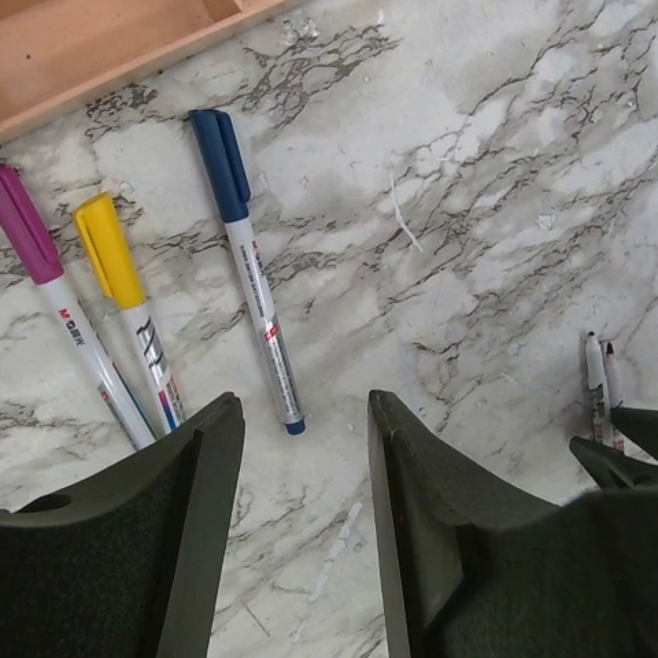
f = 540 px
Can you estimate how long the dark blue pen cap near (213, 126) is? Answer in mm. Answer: 40
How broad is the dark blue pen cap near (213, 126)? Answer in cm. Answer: 1.3
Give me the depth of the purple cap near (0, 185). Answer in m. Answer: 0.174
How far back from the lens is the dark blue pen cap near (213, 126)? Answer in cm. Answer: 19.2
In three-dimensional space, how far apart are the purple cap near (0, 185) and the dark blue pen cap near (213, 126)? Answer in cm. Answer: 7.3
